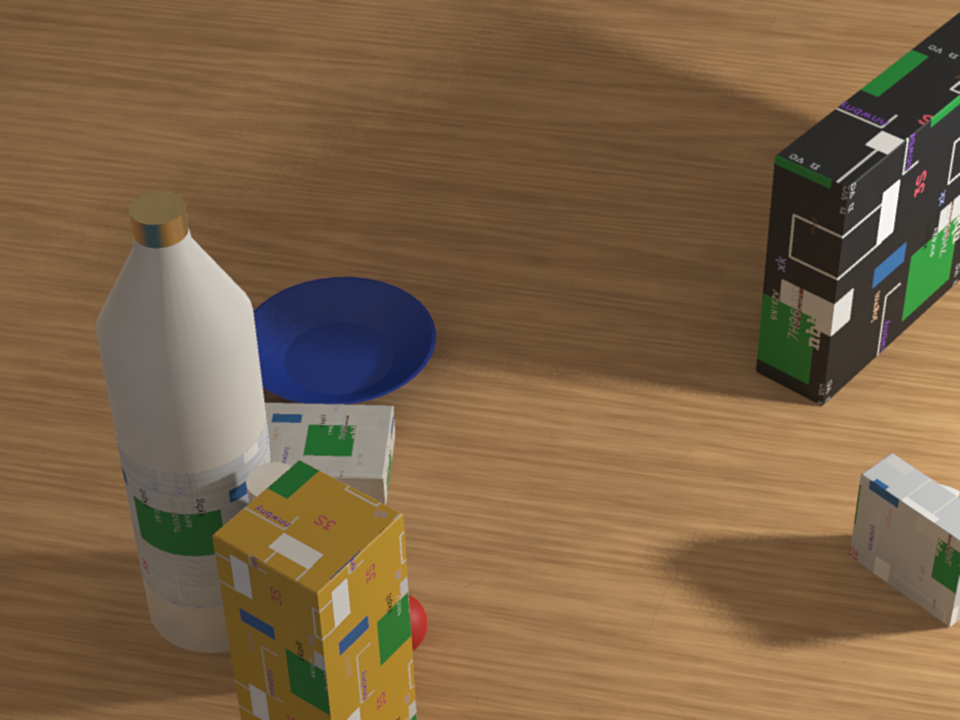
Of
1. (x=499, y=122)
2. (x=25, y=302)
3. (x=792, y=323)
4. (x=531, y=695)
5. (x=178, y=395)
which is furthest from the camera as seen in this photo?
(x=499, y=122)

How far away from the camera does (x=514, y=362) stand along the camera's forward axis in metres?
1.47

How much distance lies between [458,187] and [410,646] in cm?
58.9

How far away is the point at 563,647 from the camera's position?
126.6 centimetres

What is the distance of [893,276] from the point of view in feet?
4.67

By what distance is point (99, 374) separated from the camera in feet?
4.82

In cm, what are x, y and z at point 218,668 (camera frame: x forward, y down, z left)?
(125.9, 19.0, 16.1)

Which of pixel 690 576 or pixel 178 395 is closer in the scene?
pixel 178 395

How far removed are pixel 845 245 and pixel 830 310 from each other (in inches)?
2.11

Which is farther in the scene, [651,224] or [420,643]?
[651,224]

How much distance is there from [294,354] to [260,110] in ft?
1.06

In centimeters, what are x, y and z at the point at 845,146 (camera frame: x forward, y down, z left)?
(133.6, -13.9, -23.8)

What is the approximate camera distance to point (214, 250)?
5.166 ft

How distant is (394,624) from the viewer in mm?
1093

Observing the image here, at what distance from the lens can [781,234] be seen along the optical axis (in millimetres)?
1364

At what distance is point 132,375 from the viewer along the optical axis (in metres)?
1.12

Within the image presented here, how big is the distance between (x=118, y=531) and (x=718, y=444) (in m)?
0.41

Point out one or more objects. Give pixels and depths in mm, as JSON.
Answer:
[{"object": "plate", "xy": [341, 340], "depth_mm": 1485}]
